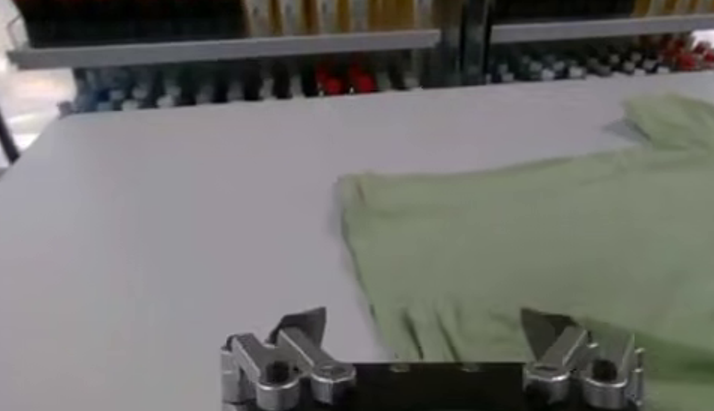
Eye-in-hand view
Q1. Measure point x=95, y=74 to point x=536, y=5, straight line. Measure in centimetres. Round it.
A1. about 110 centimeters

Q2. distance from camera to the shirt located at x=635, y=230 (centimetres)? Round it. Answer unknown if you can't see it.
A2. about 40 centimeters

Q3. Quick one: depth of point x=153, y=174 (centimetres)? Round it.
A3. about 49 centimeters

